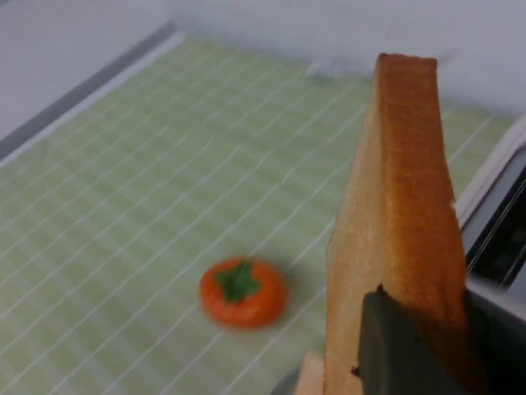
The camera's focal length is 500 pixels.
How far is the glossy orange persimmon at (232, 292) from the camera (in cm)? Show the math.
Actual span ≈ 9.3 cm
Edge pixels: (199, 292), (286, 292)
Span in the image = 286 - 199 = 87 px
Depth = focal length * actual span / span in the image = 500 * 9.3 / 87 = 53.4 cm
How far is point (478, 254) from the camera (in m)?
0.347
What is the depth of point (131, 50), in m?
1.044
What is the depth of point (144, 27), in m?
1.094
